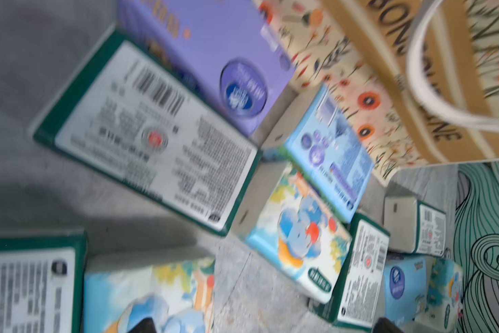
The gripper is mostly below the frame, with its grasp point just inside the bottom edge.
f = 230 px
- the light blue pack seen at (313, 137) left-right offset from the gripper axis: right by 5.6cm
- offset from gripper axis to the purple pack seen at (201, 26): left by 5.2cm, then up by 11.9cm
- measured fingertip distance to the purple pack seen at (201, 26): 21.1cm
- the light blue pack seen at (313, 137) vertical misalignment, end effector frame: up by 2.5cm
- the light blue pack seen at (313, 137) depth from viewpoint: 26.1cm
